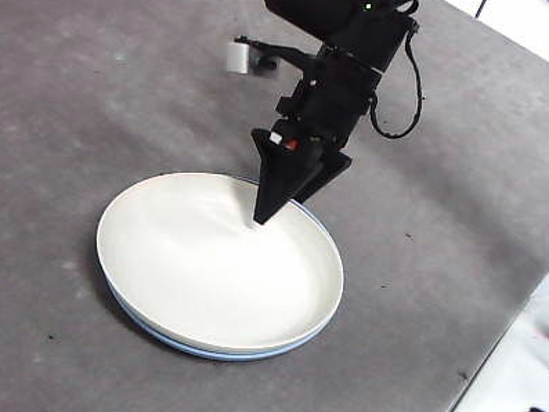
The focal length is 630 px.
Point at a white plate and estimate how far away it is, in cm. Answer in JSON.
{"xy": [224, 284], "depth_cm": 52.3}
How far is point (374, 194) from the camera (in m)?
0.66
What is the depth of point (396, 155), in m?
0.72
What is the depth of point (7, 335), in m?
0.45
